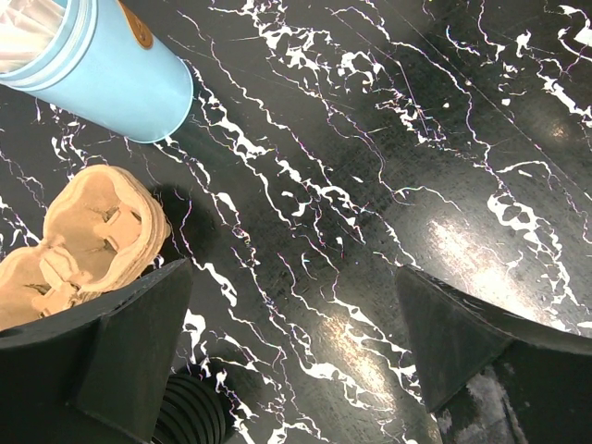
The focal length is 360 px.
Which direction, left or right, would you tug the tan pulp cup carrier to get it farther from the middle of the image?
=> left
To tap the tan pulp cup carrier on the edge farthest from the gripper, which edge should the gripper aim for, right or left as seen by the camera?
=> left
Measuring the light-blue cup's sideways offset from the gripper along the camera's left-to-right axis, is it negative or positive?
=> negative
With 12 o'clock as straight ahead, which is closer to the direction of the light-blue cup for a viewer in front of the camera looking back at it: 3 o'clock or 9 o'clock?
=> 3 o'clock
